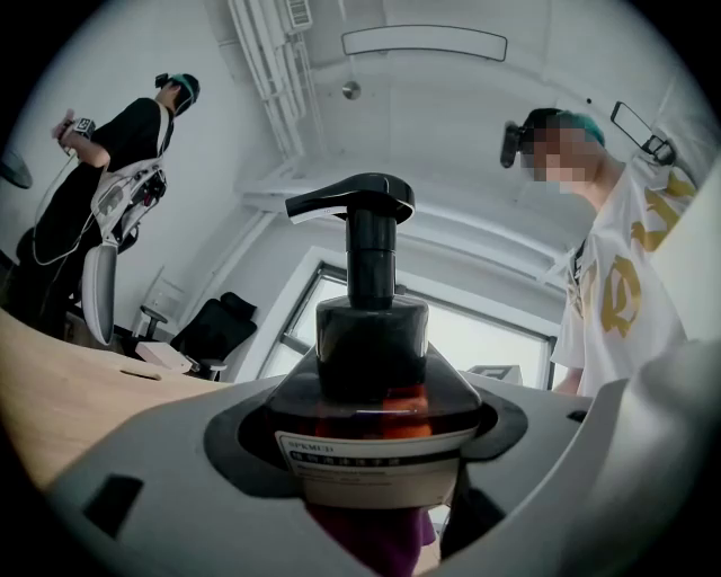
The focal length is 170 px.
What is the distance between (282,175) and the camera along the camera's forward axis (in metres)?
1.60

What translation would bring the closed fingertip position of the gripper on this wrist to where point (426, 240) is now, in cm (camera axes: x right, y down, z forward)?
(45.8, -43.4, 116.5)

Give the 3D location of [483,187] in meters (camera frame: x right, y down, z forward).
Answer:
(1.365, -1.189, 1.594)

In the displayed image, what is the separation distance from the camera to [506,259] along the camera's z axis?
3.391ft

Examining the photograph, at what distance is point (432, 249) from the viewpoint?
134.1cm

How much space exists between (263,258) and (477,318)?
2.17m

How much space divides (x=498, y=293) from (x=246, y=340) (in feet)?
6.82

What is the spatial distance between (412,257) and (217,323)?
1678 millimetres

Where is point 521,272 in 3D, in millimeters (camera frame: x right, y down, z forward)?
(1208, -133, 1070)

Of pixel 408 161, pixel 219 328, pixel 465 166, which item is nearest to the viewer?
pixel 219 328

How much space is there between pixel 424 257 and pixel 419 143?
138.4cm

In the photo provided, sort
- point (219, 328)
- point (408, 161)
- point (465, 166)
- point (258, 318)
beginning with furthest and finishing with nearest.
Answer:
point (408, 161) > point (465, 166) > point (258, 318) > point (219, 328)

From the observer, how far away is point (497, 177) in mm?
1425

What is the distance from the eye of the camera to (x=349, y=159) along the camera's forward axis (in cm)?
203.5

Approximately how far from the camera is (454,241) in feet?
3.71

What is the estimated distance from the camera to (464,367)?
4.151ft

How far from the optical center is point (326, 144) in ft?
5.92

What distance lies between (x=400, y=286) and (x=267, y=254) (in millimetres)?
1388

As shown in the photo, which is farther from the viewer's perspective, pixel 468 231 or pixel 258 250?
pixel 258 250

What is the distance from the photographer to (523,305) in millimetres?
1090

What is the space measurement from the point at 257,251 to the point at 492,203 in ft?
8.54

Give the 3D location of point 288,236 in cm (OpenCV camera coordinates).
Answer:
(-83.0, -56.3, 167.8)

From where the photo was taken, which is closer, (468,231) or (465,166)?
(468,231)

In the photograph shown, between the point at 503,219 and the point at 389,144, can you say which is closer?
the point at 503,219

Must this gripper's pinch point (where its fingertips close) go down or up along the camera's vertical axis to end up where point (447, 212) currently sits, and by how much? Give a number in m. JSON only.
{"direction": "up", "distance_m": 0.543}

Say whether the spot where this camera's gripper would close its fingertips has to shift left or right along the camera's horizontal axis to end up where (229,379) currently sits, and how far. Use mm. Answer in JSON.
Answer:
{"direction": "left", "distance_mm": 1133}

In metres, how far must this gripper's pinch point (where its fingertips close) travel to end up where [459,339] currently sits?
1.54
